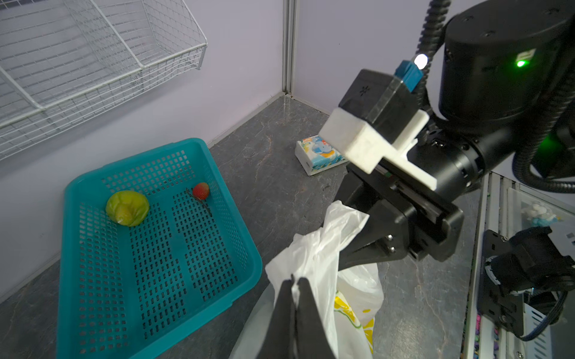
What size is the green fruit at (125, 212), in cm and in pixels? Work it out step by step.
Real size ≈ 7.2 cm
Edges: (120, 224), (134, 191)
Apparent size = sqrt((134 - 120)^2 + (224 - 191)^2) = 36 px
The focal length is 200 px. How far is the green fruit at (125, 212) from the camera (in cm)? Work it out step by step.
Distance from the camera = focal length * real size / apparent size = 200 * 7.2 / 36 = 40.0 cm
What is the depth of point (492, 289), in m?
0.410
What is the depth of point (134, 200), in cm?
42.7
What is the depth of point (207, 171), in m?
0.467
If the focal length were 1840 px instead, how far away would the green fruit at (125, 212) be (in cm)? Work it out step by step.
Distance from the camera = focal length * real size / apparent size = 1840 * 7.2 / 36 = 368.0 cm
